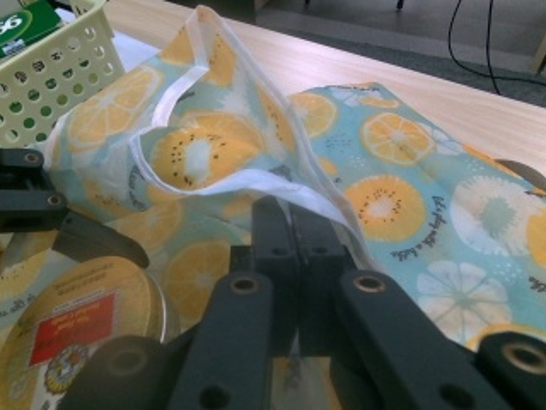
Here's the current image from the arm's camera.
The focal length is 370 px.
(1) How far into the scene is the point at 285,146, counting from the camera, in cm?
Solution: 14.0
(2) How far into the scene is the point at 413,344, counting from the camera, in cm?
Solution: 5.8
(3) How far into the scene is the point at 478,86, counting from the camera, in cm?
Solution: 118.6
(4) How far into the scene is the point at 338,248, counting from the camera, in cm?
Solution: 8.5
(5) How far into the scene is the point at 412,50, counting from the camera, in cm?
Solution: 134.5
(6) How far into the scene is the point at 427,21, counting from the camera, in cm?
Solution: 143.1
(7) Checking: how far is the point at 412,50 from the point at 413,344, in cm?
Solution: 148.5
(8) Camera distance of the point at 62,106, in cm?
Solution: 27.2
